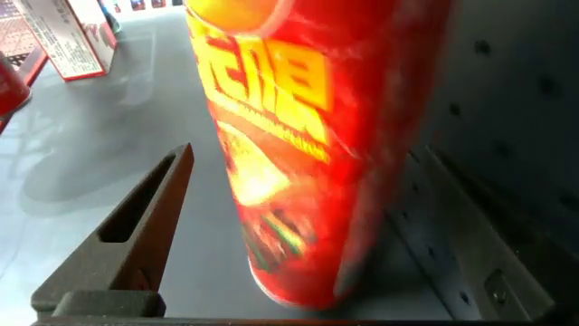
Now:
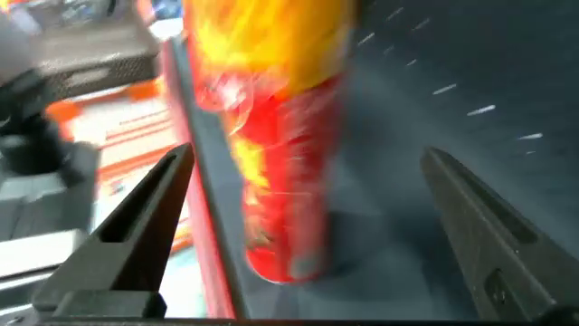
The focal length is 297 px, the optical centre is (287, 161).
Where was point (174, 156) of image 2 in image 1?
on the gripper
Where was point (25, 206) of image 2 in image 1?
out of view
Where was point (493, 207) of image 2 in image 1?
on the gripper
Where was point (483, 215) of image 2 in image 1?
on the gripper
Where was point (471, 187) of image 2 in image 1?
on the gripper
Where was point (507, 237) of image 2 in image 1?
on the gripper
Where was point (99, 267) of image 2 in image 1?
on the gripper
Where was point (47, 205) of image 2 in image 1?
out of view
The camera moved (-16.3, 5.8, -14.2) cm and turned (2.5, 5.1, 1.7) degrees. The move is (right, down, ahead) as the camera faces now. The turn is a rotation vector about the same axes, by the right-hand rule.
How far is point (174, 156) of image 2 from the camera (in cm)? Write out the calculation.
Match in image 1: it moves with the camera, so can't triangulate
Depth ≈ 10.9 cm
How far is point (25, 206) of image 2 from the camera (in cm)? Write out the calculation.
Match in image 1: out of view, so can't triangulate
Depth ≈ 43.0 cm
